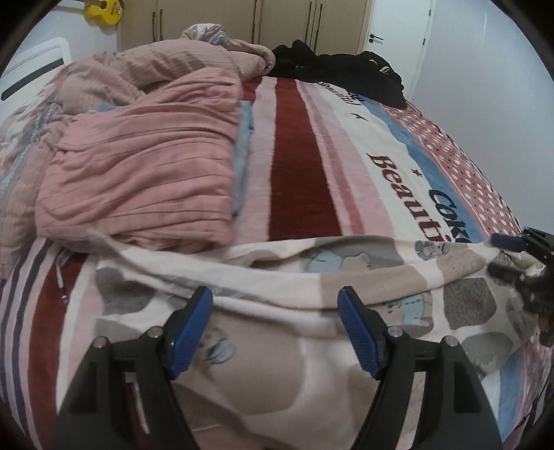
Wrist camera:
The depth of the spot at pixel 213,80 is 0.162 metres.
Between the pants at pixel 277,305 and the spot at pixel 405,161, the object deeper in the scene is the spot at pixel 405,161.
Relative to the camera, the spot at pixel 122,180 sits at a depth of 0.137 metres.
